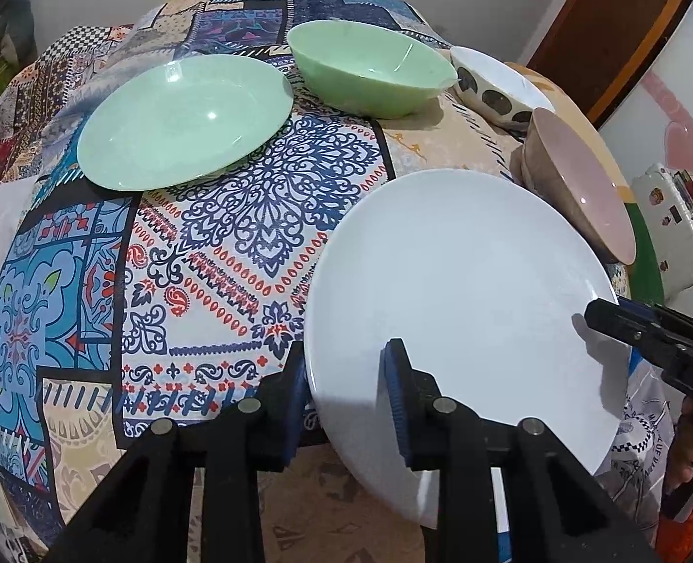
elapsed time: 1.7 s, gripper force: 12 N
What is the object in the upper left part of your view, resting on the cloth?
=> It is a pale green plate.
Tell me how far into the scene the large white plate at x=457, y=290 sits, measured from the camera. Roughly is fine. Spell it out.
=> fifteen centimetres
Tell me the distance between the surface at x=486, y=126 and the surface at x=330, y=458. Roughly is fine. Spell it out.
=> thirty centimetres
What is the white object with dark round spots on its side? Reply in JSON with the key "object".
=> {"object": "bowl"}
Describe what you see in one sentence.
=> Several plates and bowls in white, pale green and pinkish tones sit on a colourful patchwork-patterned cloth, with black gripper jaws at the edges of the view.
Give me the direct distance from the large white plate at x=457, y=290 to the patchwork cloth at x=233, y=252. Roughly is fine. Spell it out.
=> twelve centimetres
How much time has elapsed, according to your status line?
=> 1.7 s
